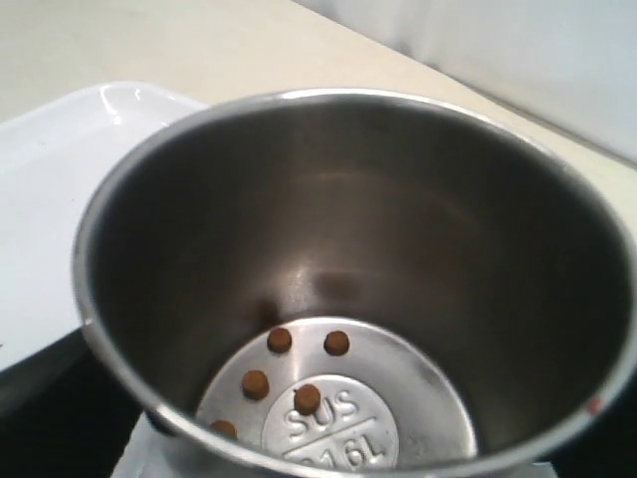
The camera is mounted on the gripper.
Point x=403, y=41 — depth? No need to be exact. Write numbers in words.

Thirty-nine centimetres

So how far is point x=563, y=150 from point x=72, y=148? No need to be exact. Write numbers in words.

Twenty-nine centimetres

What's the distance to point x=378, y=68 from the camera position? No need to be exact. Write numbers in words.

Thirty-eight centimetres

Point x=563, y=150 is how far from the camera? No need to be exact. Write numbers in words.

Thirty-one centimetres

What's nearer the camera in this picture, point x=72, y=148 or point x=255, y=15?

Point x=72, y=148

Could you tell me how far apart point x=162, y=55 and point x=255, y=15 really are? No need to be exact. Write numbers in words.

Ten centimetres

